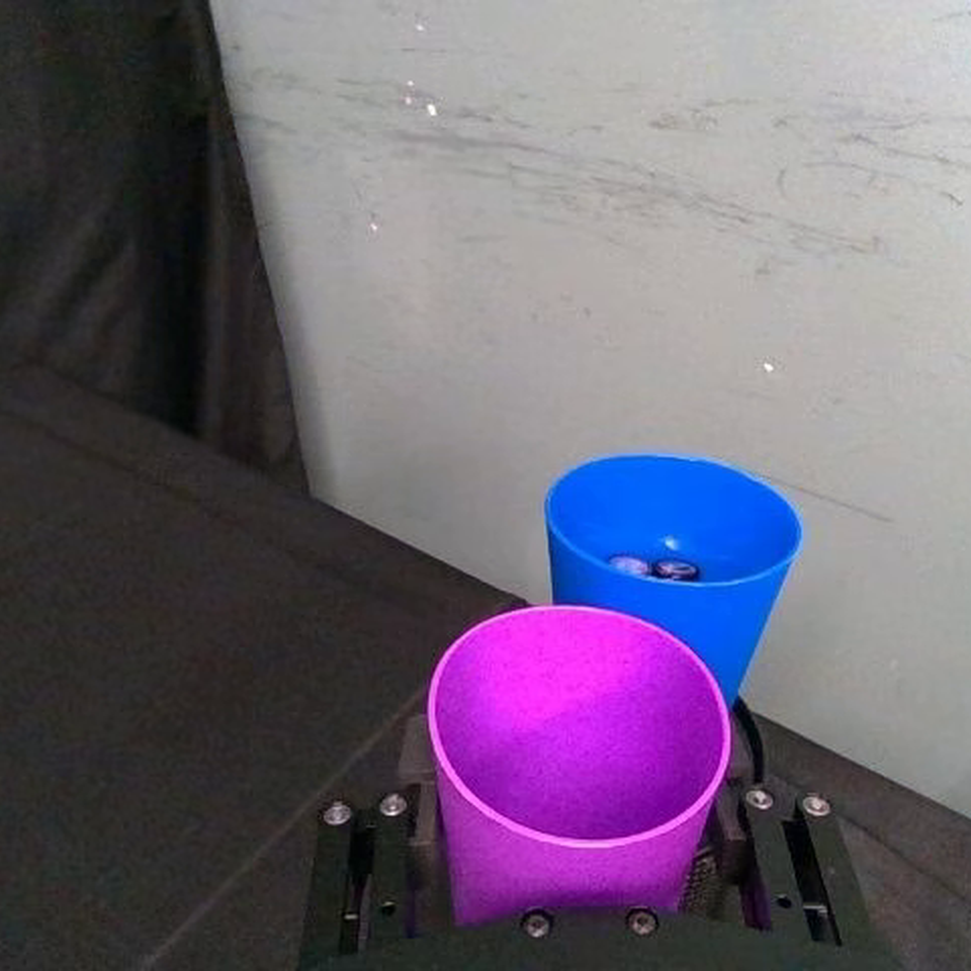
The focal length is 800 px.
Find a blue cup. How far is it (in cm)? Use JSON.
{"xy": [648, 506], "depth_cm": 22.5}
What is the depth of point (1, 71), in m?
0.621
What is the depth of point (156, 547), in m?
0.474
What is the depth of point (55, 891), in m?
0.300
